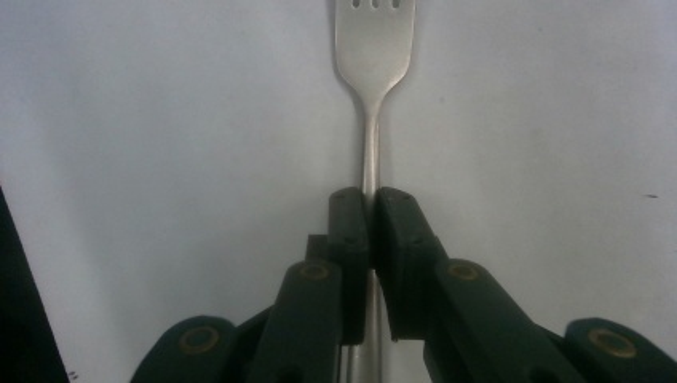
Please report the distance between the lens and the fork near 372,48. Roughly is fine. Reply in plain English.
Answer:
It's 9 cm away.
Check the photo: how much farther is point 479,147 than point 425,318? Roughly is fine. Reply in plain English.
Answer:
4 cm farther.
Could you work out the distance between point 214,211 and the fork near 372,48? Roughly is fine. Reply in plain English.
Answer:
Approximately 7 cm.
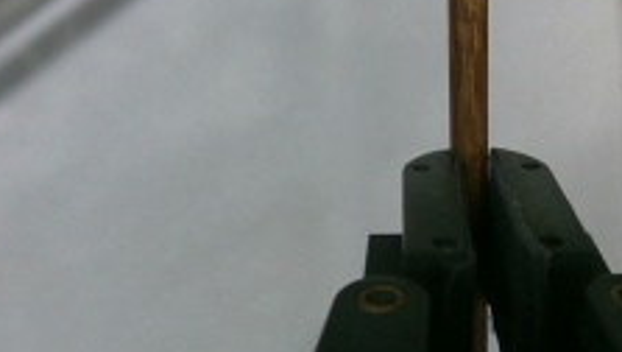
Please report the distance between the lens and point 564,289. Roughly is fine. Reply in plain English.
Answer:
It's 7 cm away.
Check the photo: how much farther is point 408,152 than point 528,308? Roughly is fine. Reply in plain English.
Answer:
8 cm farther.
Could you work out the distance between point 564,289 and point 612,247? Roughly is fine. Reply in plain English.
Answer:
Approximately 10 cm.
